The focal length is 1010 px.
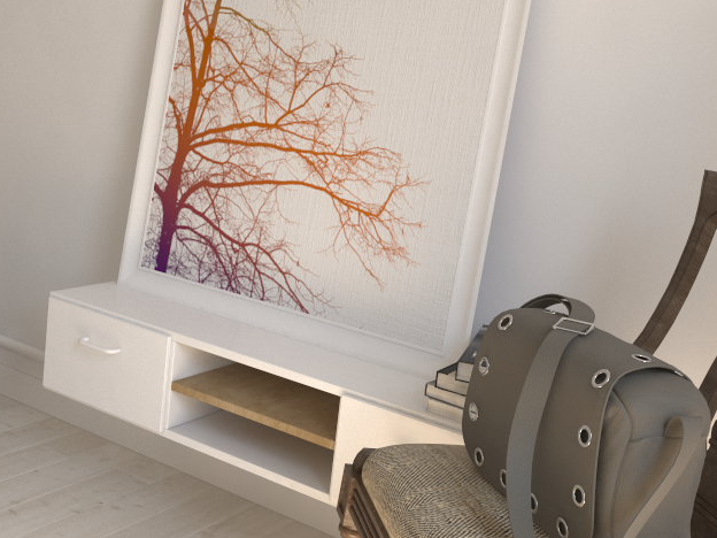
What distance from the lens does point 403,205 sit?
187cm

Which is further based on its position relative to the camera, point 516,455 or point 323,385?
point 323,385

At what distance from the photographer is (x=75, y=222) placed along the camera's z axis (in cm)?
252

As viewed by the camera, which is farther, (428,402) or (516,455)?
(428,402)

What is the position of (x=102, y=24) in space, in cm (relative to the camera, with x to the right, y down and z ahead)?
(-62, -59, 240)

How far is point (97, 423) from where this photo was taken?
253 cm

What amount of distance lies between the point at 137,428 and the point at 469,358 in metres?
1.13

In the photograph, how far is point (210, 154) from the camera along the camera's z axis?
211 cm

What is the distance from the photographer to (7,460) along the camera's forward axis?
2336 mm

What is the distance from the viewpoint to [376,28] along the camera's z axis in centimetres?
189

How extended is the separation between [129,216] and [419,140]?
0.73 m

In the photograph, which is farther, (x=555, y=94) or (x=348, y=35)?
(x=348, y=35)

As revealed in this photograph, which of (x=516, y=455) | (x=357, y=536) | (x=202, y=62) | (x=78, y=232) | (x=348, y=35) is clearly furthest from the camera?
(x=78, y=232)

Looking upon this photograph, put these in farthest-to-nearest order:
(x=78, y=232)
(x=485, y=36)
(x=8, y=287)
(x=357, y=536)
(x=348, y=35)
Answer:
(x=8, y=287), (x=78, y=232), (x=348, y=35), (x=485, y=36), (x=357, y=536)

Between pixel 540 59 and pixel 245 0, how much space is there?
636 mm

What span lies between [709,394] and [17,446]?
1.67m

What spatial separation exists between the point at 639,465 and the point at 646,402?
0.21 ft

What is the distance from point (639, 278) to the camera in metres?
1.77

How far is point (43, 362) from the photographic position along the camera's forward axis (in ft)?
8.60

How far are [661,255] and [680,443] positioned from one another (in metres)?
0.71

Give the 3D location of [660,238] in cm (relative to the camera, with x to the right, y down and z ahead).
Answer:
(51, -5, 174)

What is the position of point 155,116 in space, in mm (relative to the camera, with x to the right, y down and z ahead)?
(-444, -333, 2187)

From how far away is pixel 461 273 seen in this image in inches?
71.1
